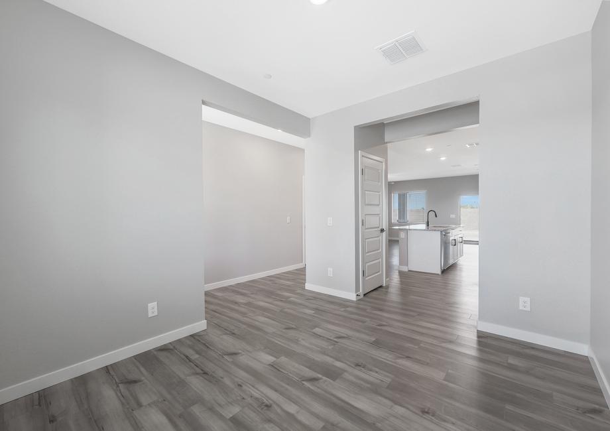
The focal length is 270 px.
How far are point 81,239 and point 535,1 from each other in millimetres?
3894

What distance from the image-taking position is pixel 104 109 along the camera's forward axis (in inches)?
88.0

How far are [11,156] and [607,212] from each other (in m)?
4.11

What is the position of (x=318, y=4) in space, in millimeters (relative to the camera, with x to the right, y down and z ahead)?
(101, -1568, 1978)

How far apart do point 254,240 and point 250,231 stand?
201 millimetres

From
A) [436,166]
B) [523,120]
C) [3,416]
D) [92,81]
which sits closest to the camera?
[3,416]

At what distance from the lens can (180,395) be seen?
73.1 inches

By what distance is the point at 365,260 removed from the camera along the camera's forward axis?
13.6 ft

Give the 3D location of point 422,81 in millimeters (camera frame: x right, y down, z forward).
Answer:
(1385, -1582, 3143)

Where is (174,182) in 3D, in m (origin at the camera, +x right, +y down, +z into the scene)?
(-1.33, -0.33, 2.69)

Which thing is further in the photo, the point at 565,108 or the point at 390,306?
the point at 390,306

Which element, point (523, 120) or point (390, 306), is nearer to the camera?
point (523, 120)

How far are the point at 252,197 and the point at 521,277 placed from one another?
4185 millimetres

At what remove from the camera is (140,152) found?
2451 mm

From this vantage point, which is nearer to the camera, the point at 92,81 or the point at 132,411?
the point at 132,411

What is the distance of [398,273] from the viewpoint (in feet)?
18.9

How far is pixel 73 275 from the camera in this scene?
2.07 metres

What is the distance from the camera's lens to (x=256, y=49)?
2.54 metres

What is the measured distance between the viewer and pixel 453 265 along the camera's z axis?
6543mm

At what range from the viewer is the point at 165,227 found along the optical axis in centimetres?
262

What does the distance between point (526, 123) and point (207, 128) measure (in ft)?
14.0

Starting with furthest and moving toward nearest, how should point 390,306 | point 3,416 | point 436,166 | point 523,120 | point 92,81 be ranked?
point 436,166 > point 390,306 > point 523,120 > point 92,81 > point 3,416

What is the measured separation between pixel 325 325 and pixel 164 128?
2692 millimetres
